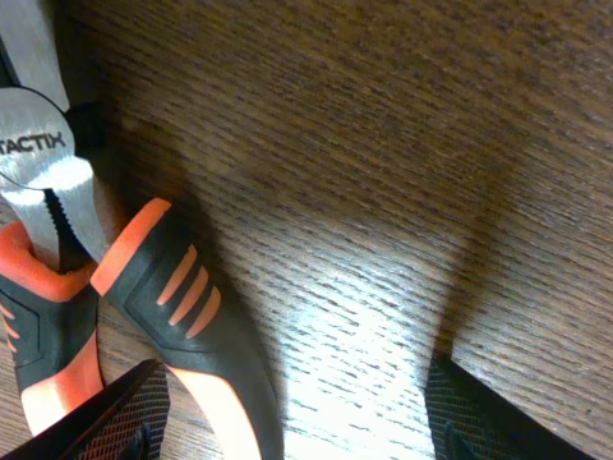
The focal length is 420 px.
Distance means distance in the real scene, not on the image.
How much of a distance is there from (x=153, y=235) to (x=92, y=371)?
4.5 cm

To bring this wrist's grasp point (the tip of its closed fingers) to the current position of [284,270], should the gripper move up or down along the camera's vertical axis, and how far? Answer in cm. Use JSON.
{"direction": "up", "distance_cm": 2.6}

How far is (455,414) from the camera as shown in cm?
8.1

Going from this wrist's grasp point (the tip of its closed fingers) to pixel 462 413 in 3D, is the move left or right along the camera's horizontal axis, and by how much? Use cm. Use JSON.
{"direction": "right", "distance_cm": 3.2}

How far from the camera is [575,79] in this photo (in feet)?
0.230

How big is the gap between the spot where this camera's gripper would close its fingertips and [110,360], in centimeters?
4.6

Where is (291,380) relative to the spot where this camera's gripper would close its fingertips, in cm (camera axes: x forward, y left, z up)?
(0.6, 0.0, -0.2)

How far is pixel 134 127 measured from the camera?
76 millimetres

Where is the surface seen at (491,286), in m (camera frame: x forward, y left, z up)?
(0.088, -0.039, -0.012)

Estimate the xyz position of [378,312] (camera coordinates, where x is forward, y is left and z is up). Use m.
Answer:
(0.092, -0.016, -0.018)

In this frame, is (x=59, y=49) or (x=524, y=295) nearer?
(x=59, y=49)

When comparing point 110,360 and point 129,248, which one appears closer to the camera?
point 129,248

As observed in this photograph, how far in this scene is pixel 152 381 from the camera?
0.281 ft

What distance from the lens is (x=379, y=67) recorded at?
0.070 meters

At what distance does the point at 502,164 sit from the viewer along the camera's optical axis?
0.251 feet

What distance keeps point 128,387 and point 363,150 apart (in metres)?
0.062

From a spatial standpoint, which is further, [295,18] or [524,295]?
[524,295]

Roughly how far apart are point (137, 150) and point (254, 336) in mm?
47

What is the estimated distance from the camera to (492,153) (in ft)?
0.249

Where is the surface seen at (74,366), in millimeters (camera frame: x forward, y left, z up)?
(86, 49, -29)

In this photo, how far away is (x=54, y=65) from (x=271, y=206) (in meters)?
0.043

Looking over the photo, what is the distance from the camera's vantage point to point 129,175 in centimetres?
8.0

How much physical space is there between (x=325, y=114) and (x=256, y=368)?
5.4cm

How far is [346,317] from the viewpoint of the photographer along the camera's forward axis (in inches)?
3.64

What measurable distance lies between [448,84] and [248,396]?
71 millimetres
